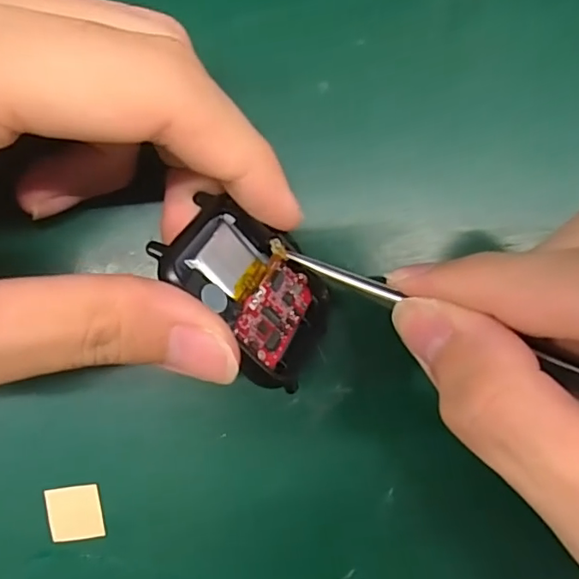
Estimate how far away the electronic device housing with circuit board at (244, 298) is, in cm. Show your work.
Edges: (159, 242), (292, 393)
Actual span ≈ 5.0 cm
Span in the image = √((292 − 159)² + (393 − 242)²) = 201 px
Focal length ≈ 540 px
Depth = focal length × actual span / span in the image = 540 × 5.0 / 201 = 13.4 cm
